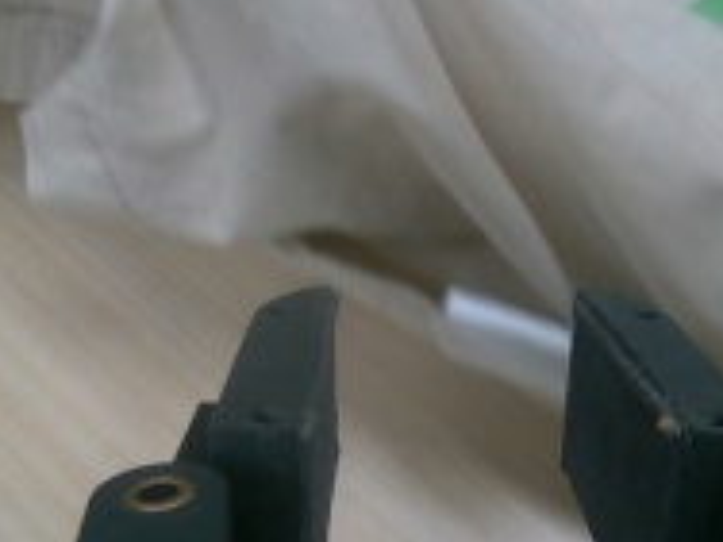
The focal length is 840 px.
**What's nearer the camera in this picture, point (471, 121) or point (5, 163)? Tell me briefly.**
Point (471, 121), I think.

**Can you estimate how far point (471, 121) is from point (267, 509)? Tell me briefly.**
Roughly 5.3 cm in a straight line.

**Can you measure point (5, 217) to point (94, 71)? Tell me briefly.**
Approximately 9.7 cm.

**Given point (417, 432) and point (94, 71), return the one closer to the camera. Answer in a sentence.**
The nearer one is point (94, 71).

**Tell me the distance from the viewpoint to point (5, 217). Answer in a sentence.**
It's about 19.1 cm away.

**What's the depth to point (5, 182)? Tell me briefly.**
Somewhere near 19.5 cm.

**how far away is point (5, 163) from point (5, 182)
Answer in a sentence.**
That's roughly 0.5 cm.

